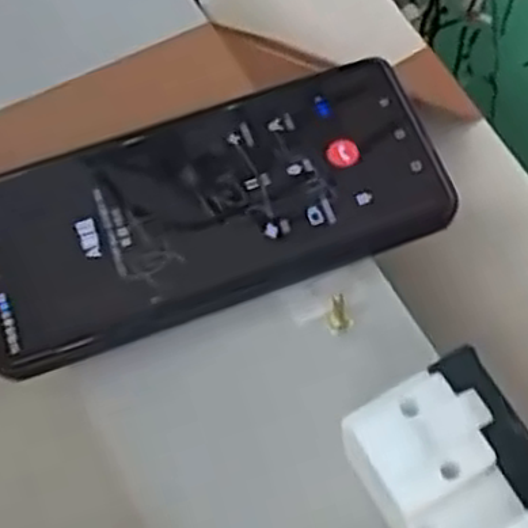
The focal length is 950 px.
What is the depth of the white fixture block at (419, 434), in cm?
26.4
